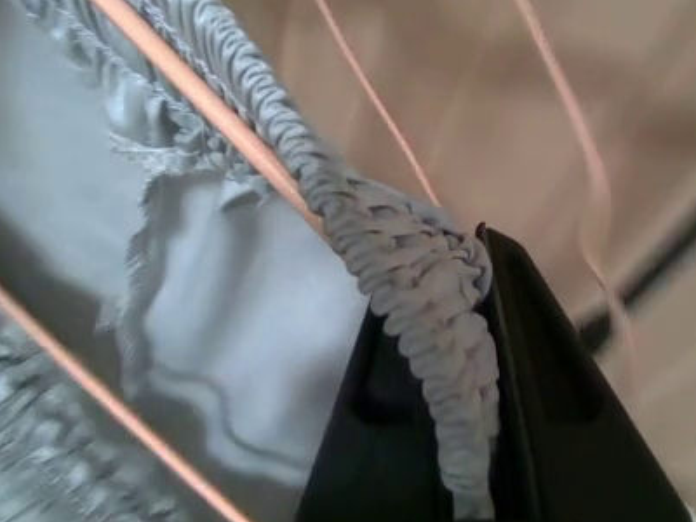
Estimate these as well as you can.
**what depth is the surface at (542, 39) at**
45.3 cm

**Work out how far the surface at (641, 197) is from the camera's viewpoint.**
54.2 cm

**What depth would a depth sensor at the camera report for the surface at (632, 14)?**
41.5 cm

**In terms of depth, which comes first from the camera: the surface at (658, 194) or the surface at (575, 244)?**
the surface at (658, 194)

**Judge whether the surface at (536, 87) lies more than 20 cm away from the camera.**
yes

